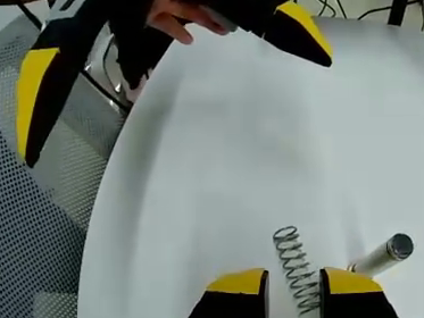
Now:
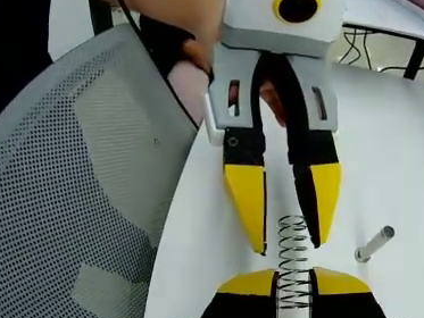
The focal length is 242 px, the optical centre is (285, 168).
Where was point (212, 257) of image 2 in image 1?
[133, 290]
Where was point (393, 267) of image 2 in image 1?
[410, 279]
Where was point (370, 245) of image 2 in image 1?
[370, 263]
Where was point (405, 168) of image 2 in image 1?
[408, 125]
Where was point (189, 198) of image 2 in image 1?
[108, 207]
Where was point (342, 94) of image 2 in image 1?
hidden
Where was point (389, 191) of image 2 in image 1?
[390, 159]
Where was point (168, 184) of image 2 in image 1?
[91, 192]
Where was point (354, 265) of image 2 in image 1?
hidden
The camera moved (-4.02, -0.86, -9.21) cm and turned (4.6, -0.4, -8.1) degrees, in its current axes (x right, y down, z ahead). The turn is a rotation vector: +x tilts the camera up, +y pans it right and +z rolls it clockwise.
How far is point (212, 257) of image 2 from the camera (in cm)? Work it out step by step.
Same point in image 1: (133, 290)
Lens distortion: too large to triangulate
Depth by eye ≈ 20.5 cm
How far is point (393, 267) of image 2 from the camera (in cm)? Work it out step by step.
Same point in image 1: (410, 279)
Lens distortion: too large to triangulate
Depth by eye ≈ 21.3 cm
